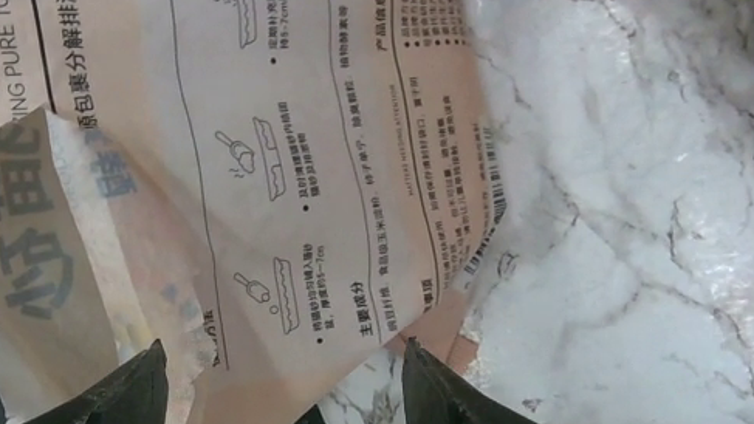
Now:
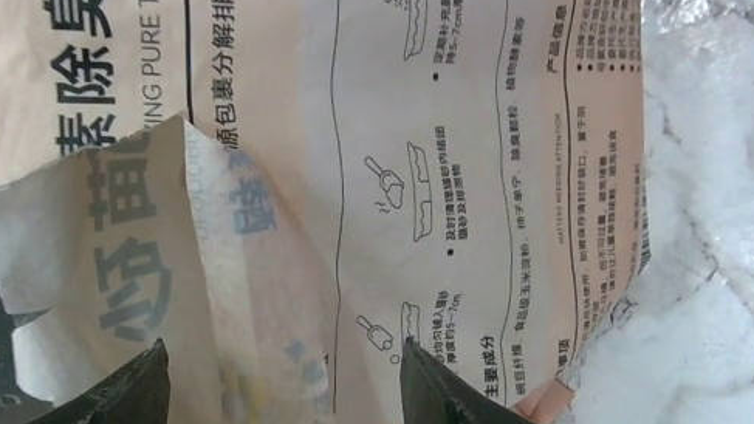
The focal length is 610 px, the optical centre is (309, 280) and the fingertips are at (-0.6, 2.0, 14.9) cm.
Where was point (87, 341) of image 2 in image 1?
out of view
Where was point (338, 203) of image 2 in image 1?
[195, 172]
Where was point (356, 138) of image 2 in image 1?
[206, 116]
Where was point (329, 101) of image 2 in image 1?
[176, 87]
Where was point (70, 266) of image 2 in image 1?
out of view
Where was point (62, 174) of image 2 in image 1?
out of view
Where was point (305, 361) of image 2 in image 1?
[180, 301]
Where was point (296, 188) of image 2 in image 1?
[156, 162]
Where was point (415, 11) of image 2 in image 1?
[244, 6]
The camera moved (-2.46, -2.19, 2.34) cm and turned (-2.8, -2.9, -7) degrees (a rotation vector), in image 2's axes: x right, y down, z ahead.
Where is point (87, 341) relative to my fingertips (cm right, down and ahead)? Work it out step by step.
Same point in image 1: out of view, so can't triangulate
Estimated depth ≈ 14.1 cm
Right of the camera = (x − centre x) × depth / focal length = (87 − 309) × 14.1 / 610 = -5.1 cm
Down from the camera = (y − centre y) × depth / focal length = (341 − 280) × 14.1 / 610 = 1.4 cm
Offset = (right, down, depth) − fingertips = (-5.1, 1.4, 14.1) − (-0.6, 2.0, 14.9) = (-4.5, -0.6, -0.8) cm
Between the fingers? maybe
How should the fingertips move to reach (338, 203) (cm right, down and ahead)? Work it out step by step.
Same point in image 1: (195, 172)
Lens distortion: small
Corrected for the turn = (195, 172) rotated by (2.8, 2.9, 7) degrees = (241, 131)
Shift in x = 241 − 338 = -97 px
Pixels from centre = 241 − 309 = -68 px
Depth = (focal length × move right − pixels from centre × move ahead) / shift = (610 × (-2.46) − (-68) × 2.34) / (-97) = (-1500.6 − (-159.12)) / (-97) = -1341.48 / (-97) = 13.8 cm
Right of the camera = (x − centre x) × depth / focal length = (338 − 309) × 13.8 / 610 = 0.7 cm
Down from the camera = (y − centre y) × depth / focal length = (203 − 280) × 13.8 / 610 = -1.7 cm
Offset = (right, down, depth) − fingertips = (0.7, -1.7, 13.8) − (-0.6, 2.0, 14.9) = (1.3, -3.7, -1.1) cm
Between the fingers? no
